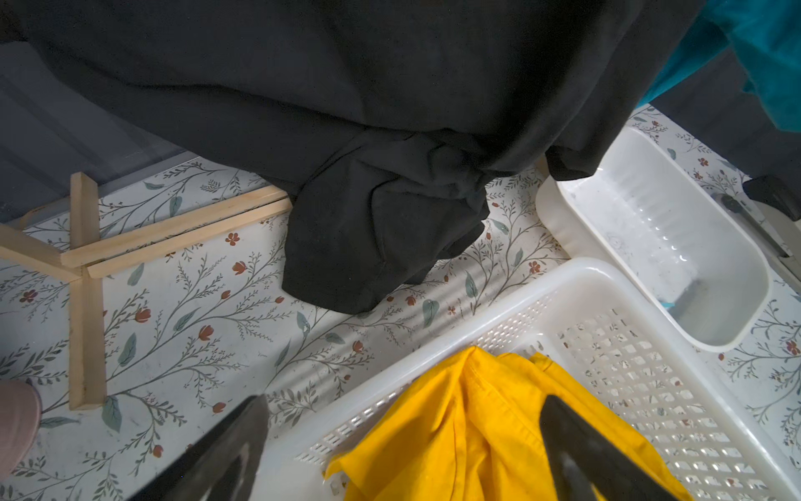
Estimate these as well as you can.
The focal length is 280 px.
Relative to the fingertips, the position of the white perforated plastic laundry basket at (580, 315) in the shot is higher.
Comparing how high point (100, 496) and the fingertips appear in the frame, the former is lower.
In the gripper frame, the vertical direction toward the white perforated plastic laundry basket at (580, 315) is down.
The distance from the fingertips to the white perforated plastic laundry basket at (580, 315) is 25.5 cm.
